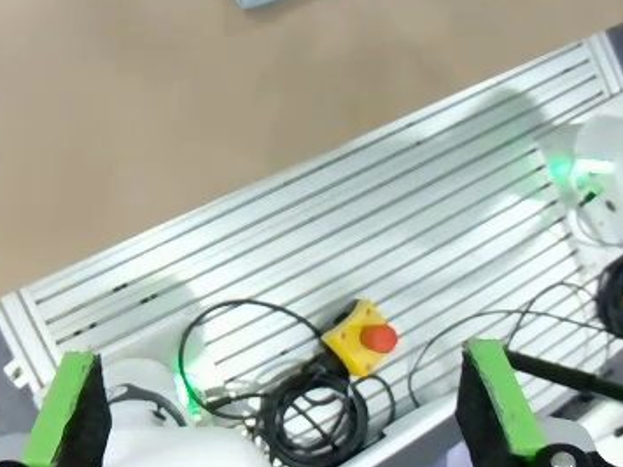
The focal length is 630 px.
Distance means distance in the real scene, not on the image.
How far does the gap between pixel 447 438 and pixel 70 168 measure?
24.42 inches

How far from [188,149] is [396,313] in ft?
1.30

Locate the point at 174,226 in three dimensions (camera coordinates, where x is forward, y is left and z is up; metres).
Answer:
(0.826, 0.181, 0.008)

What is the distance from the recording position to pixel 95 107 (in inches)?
26.27

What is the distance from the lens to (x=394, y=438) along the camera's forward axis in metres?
0.85

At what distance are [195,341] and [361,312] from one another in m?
0.23

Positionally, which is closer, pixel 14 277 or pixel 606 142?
pixel 14 277

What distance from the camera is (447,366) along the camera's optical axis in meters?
0.93

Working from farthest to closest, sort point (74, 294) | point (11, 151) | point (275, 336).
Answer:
point (275, 336) > point (74, 294) > point (11, 151)

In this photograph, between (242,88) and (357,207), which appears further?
(357,207)

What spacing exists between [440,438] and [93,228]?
552mm

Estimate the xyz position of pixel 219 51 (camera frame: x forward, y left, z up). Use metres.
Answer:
(0.699, 0.104, 0.207)

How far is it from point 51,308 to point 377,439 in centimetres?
49.8

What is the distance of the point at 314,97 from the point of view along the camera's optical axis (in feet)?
2.39

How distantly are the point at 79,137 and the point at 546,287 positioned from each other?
2.403 ft

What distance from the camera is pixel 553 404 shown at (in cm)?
98.1

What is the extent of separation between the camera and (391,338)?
0.80 meters

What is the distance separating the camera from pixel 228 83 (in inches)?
27.67

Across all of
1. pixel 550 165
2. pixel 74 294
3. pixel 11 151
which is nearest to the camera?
pixel 11 151

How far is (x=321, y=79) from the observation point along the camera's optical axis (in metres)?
0.73

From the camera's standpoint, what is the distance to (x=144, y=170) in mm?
683

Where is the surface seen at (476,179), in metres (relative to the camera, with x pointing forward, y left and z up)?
(0.932, -0.249, 0.079)

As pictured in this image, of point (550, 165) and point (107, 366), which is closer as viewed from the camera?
point (107, 366)
